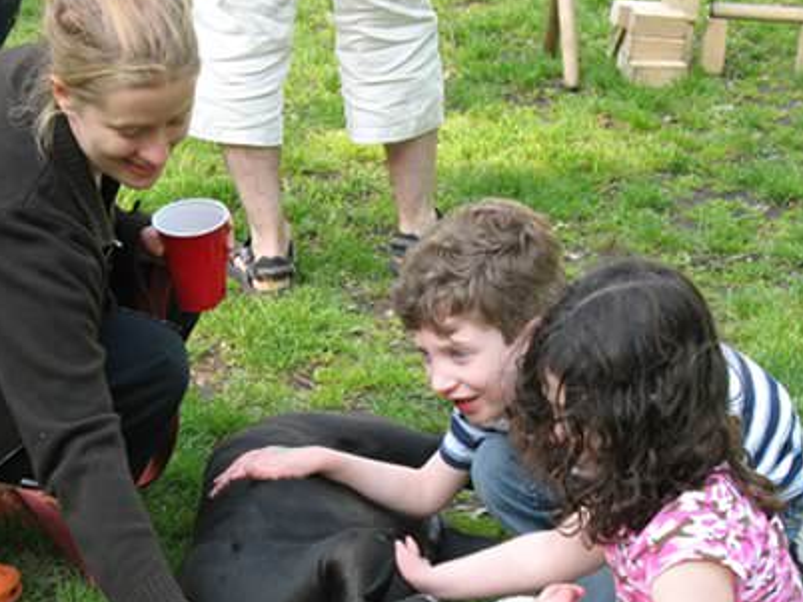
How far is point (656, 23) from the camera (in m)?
7.930
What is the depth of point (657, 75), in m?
7.953
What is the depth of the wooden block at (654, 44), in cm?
799.2
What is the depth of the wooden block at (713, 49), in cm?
818.8
